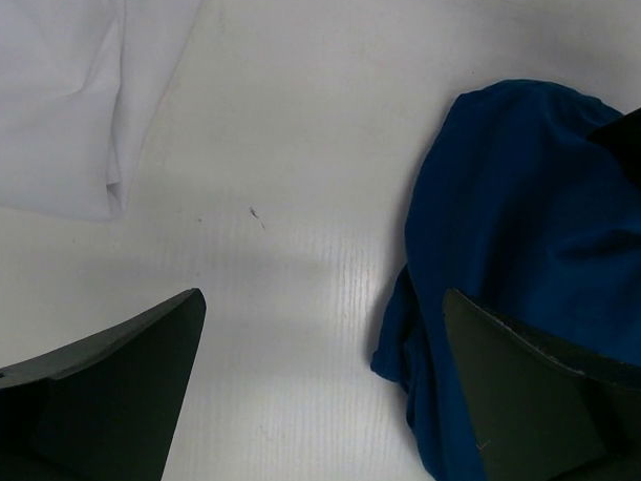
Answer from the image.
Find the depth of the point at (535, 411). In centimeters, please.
8.4
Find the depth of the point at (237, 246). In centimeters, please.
25.4
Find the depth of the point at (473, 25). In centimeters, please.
29.0
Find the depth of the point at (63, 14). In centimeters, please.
23.0
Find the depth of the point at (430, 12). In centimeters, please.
28.5
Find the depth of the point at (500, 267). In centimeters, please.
21.6
